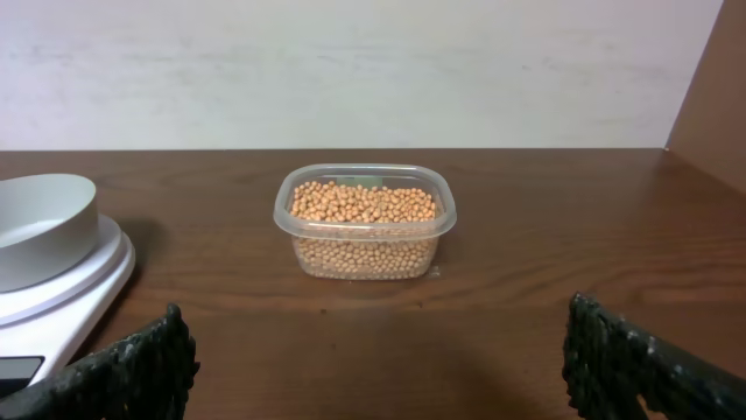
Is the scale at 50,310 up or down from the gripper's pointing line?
down
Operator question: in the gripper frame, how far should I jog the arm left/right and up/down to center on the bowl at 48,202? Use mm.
left by 280, then down by 59
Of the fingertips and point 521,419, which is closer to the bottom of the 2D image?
point 521,419
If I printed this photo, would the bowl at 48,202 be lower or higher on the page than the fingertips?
higher
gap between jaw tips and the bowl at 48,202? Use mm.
363
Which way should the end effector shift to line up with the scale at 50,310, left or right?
left
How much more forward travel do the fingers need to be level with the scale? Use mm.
146
